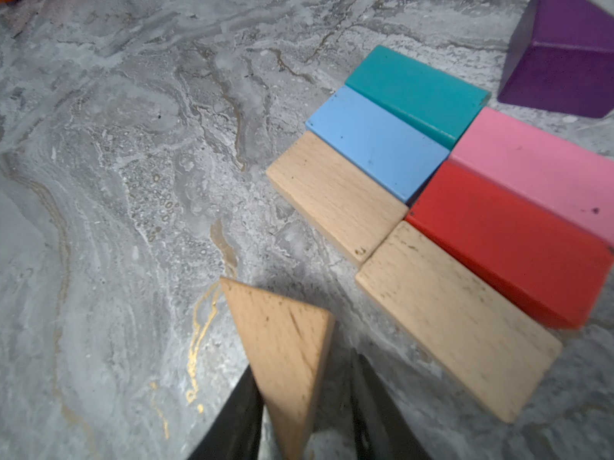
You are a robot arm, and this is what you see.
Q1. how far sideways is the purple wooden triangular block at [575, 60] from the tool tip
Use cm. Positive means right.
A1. +10.2

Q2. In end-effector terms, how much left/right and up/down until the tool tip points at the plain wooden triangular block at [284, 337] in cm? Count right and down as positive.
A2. (-0.9, -2.2)

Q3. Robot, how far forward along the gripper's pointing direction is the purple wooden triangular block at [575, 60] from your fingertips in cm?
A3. 5.4

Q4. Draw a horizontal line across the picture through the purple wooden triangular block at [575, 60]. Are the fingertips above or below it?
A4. below

